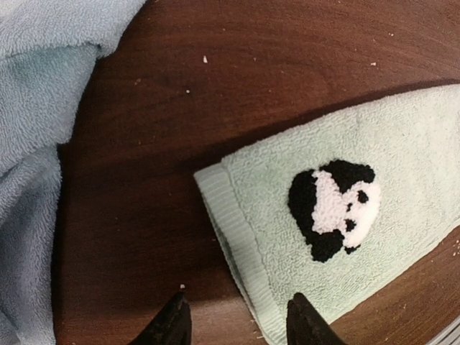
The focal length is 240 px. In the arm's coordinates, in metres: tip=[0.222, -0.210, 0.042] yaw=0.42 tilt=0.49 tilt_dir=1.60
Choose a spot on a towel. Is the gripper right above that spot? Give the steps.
Towel: at (325, 208)
Where the gripper would land: (226, 277)
Offset right in the image ≈ 0.054 m
Offset up in the image ≈ 0.038 m
Image right, in the arm's axes = (cos(yaw), sin(yaw)) = (cos(0.42), sin(0.42)) = (0.913, 0.408)
Image up, in the arm's axes = (-sin(yaw), cos(yaw)) = (-0.408, 0.913)
Move = offset right × image right + offset up × image up = 0.054 × (0.913, 0.408) + 0.038 × (-0.408, 0.913) = (0.034, 0.057) m
New position = tip + move = (0.222, -0.210) + (0.034, 0.057) = (0.256, -0.153) m
Distance to move = √(0.034² + 0.057²) = 0.066 m
Lined up (within 0.02 m)? 0.066 ≥ 0.02, so no
